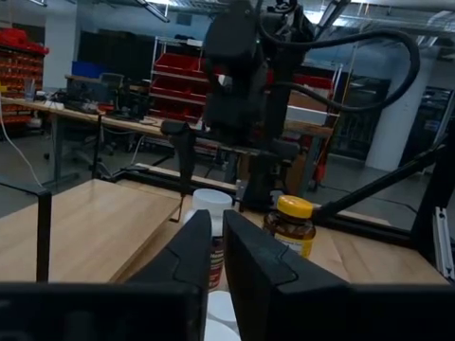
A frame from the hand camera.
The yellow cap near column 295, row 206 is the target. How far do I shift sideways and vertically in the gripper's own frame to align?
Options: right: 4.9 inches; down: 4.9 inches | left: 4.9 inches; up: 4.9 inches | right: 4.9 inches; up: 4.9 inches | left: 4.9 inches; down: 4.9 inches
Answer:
right: 4.9 inches; down: 4.9 inches
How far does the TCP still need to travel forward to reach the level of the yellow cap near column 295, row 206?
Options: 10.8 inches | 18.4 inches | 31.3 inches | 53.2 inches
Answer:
10.8 inches
